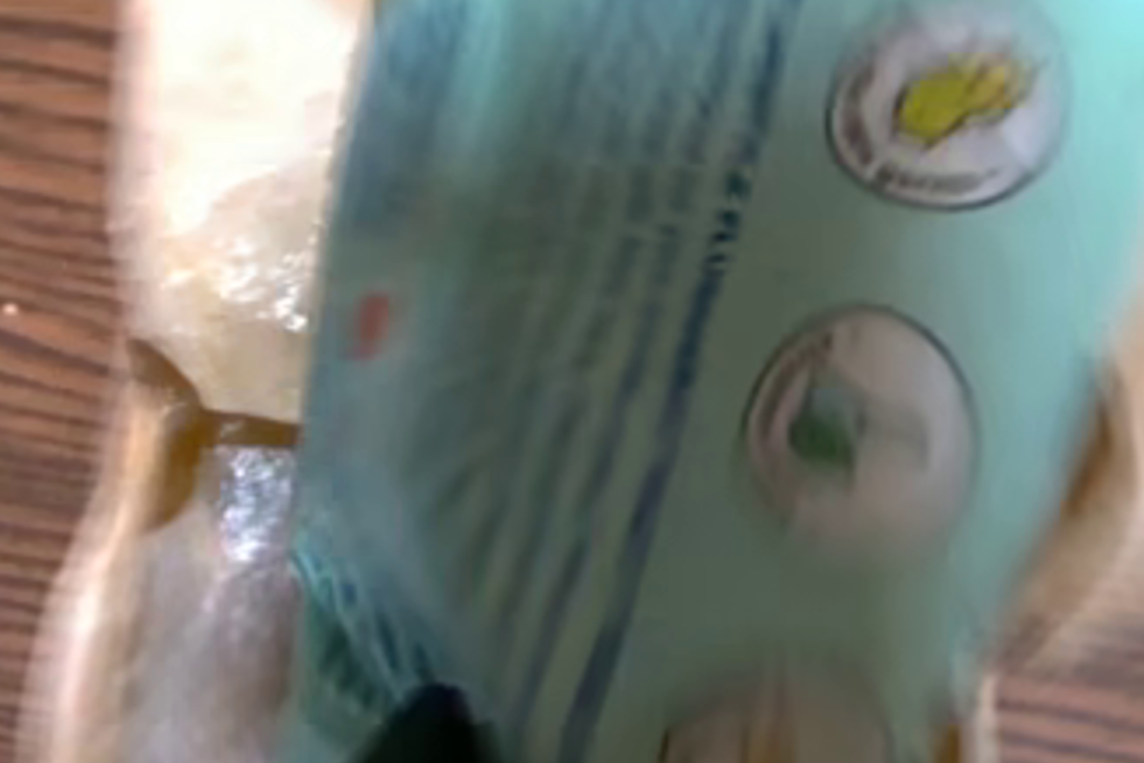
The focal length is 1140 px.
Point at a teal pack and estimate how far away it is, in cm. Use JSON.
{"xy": [778, 64], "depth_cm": 12.5}
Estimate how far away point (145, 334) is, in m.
0.157
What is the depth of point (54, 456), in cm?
16.0
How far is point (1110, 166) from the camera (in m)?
0.137
